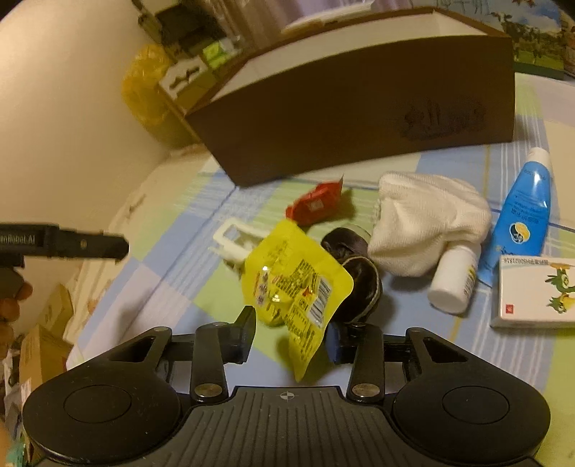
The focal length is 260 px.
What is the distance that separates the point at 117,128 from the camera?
125.5 centimetres

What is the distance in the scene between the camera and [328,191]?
0.222 m

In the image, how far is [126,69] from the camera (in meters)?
1.135

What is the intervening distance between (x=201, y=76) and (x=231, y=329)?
1453mm

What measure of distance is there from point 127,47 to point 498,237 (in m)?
1.908

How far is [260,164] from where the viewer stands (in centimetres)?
30.0

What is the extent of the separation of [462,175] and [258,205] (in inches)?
8.63

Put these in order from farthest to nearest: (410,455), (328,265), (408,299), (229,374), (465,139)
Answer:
(465,139) > (229,374) > (408,299) > (328,265) > (410,455)

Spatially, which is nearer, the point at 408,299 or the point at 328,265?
the point at 328,265

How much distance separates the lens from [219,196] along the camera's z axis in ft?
1.163

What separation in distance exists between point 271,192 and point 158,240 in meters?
0.183

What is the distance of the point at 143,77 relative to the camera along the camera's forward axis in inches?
42.56

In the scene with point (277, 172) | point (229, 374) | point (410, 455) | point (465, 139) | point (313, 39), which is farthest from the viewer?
point (313, 39)

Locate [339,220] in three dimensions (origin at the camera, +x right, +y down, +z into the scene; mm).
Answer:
(47, -26, 237)

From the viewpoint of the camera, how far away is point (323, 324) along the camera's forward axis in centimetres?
12.3

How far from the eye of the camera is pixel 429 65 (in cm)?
16.4

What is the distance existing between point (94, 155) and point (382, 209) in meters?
1.665

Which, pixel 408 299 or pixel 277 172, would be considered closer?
pixel 408 299

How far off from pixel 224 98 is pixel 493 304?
0.937ft

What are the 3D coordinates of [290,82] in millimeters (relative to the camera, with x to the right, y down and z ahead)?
(3, -150, 209)

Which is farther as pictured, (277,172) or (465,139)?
(277,172)

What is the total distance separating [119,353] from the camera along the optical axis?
2.75 inches

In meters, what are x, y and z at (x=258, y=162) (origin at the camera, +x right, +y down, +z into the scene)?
(-0.033, -0.100, 0.298)
